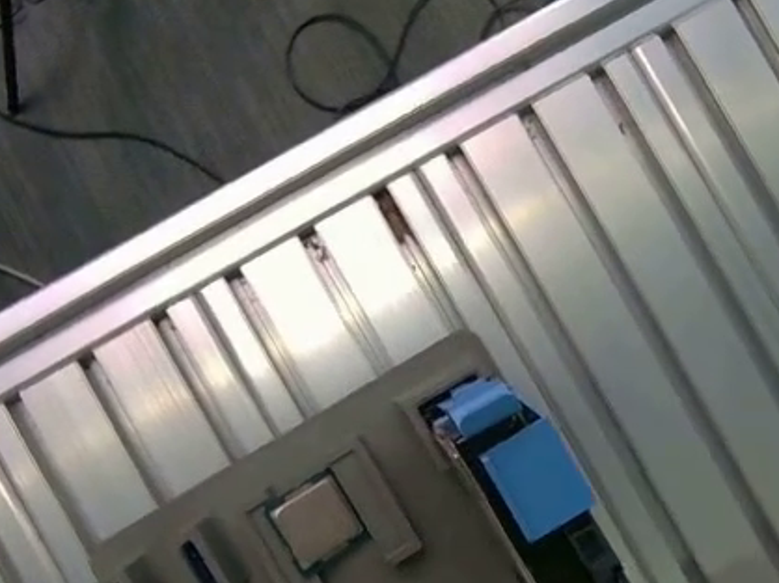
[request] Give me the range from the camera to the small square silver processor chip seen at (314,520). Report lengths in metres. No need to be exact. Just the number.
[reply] 0.33
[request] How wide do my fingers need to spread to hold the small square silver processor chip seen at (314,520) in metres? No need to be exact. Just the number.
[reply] 0.03
